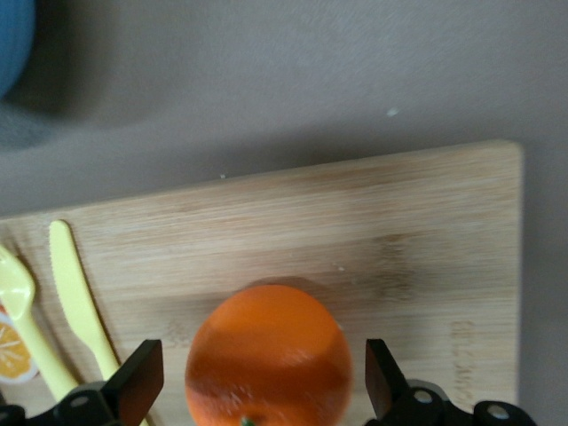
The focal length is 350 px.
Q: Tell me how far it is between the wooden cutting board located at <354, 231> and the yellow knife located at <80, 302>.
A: About 0.161 m.
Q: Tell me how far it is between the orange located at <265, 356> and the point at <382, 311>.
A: About 0.070 m.
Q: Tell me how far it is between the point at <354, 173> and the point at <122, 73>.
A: About 0.124 m.
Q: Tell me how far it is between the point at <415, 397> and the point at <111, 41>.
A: About 0.197 m.
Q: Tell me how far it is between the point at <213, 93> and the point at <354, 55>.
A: About 0.068 m.
